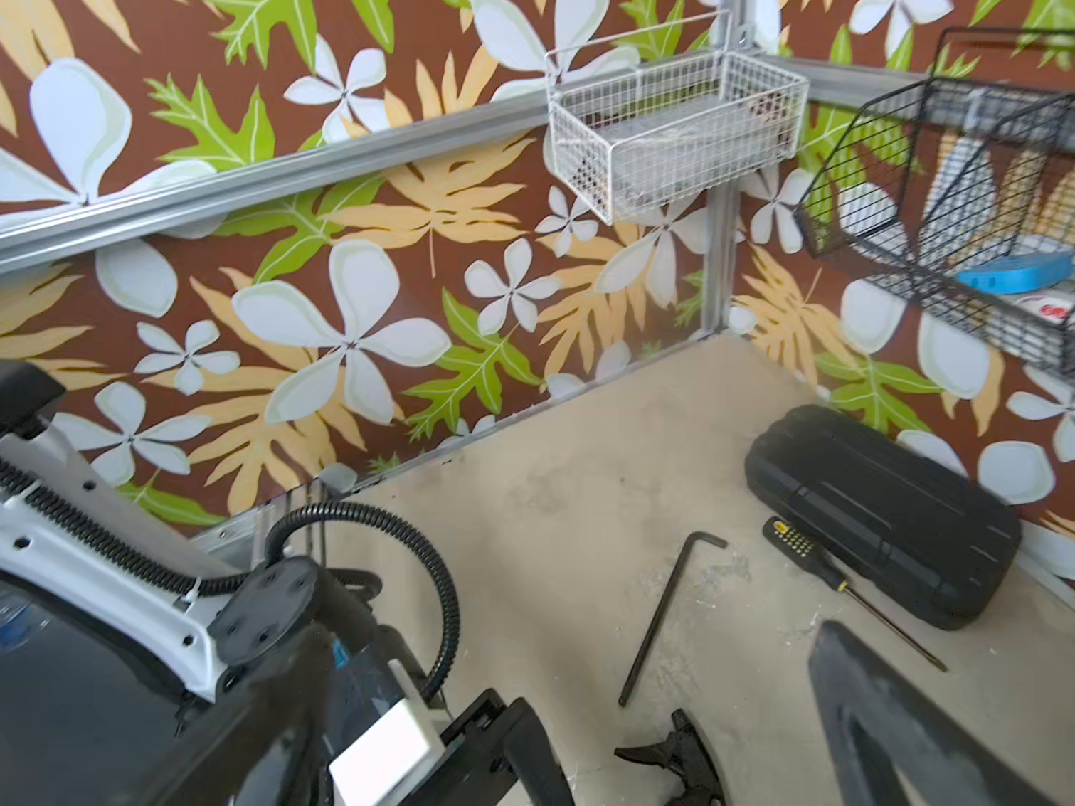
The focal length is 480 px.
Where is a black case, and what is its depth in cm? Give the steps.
Position in the image: (896, 513)
Edge pixels: (844, 562), (916, 454)
Span in pixels = sqrt((916 - 844)^2 + (562 - 454)^2) = 130 px
Real span ≈ 14.2 cm
Distance from the camera = focal length * real span / span in pixels = 480 * 14.2 / 130 = 52.4 cm
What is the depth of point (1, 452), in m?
0.227
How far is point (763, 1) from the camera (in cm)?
59.4
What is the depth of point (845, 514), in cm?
50.1
